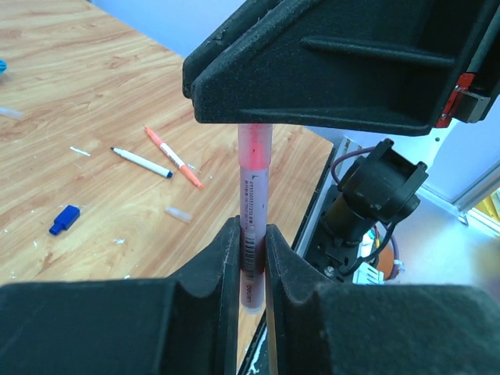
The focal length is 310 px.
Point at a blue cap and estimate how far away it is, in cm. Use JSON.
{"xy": [70, 214], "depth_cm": 30.8}
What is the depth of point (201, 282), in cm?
7.8
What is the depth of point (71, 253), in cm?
29.2
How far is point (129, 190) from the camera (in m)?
0.37
